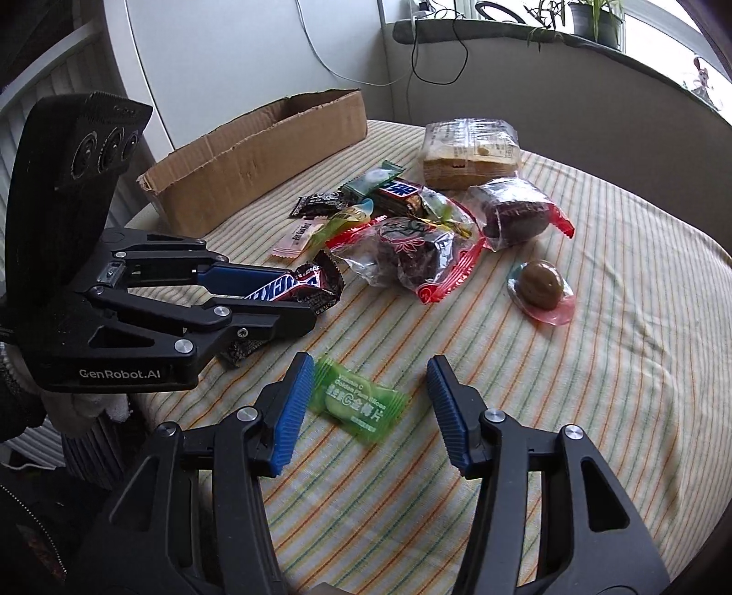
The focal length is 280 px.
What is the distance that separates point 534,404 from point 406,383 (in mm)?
61

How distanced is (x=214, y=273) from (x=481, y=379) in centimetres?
14.5

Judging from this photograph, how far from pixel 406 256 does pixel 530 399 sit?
9.1 centimetres

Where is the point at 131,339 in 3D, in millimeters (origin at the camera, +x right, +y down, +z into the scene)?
(-83, 18, 72)

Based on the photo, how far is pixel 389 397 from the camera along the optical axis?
0.115 metres

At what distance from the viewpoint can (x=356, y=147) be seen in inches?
11.97

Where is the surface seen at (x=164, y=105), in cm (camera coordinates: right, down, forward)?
(-33.1, -30.0, 29.6)

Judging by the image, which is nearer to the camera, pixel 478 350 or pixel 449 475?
pixel 449 475

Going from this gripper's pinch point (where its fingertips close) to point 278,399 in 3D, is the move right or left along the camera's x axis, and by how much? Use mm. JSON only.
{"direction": "left", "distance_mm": 30}

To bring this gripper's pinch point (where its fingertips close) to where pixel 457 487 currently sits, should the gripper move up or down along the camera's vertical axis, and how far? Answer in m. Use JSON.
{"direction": "down", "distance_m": 0.042}

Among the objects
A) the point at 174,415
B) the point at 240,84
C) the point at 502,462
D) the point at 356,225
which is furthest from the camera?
the point at 240,84

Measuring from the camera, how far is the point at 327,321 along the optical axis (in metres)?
0.150

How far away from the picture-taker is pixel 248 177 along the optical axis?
0.743 ft

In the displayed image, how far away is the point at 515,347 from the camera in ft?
0.405

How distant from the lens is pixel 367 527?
82mm

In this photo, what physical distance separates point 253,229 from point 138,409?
167 millimetres

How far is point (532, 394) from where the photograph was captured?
0.351 feet

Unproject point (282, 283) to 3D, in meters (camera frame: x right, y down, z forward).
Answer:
(-0.045, -0.003, 0.144)

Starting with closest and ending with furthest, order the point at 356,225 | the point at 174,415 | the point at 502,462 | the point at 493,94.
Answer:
the point at 502,462
the point at 174,415
the point at 356,225
the point at 493,94

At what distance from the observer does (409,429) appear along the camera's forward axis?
0.354 feet

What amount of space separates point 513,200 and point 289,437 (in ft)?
0.549

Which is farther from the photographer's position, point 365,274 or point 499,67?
point 499,67

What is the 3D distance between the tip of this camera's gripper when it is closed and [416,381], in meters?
0.023

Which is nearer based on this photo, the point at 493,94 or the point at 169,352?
the point at 169,352

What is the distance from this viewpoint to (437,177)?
212mm

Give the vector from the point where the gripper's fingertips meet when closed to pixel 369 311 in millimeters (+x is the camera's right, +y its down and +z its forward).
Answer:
(0, -25, 22)

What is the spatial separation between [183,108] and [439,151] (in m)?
0.434
